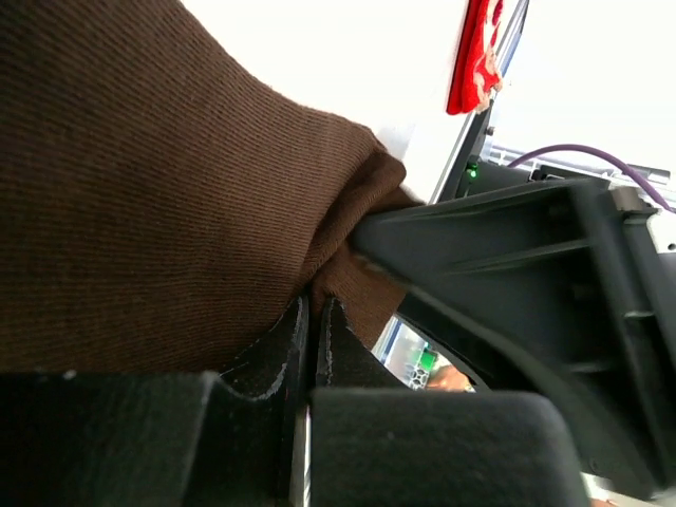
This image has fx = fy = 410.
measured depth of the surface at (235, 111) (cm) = 8.9
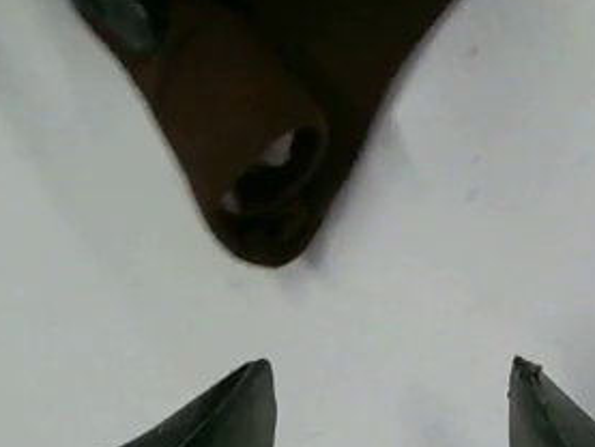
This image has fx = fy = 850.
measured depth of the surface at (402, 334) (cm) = 25.0
